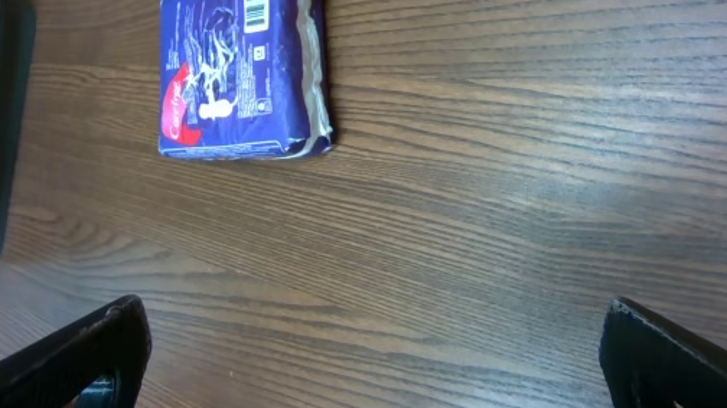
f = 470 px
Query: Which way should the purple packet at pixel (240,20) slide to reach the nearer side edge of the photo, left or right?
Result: Left
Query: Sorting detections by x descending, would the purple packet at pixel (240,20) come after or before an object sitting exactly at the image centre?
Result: After
